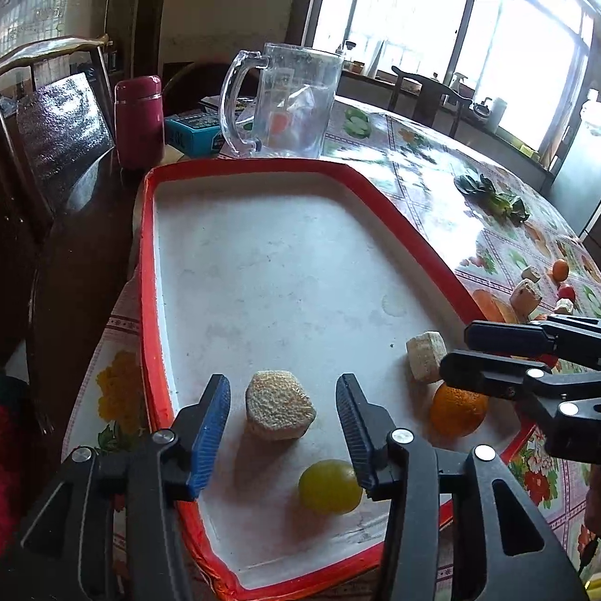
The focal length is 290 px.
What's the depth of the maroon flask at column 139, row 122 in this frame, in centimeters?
Roughly 28.4 centimeters
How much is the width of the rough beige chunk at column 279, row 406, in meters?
Roughly 0.026 meters
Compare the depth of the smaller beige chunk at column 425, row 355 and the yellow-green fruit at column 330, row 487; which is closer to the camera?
The yellow-green fruit
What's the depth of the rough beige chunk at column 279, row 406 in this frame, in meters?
Roughly 0.110 meters
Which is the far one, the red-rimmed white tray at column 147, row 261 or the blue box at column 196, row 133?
The blue box
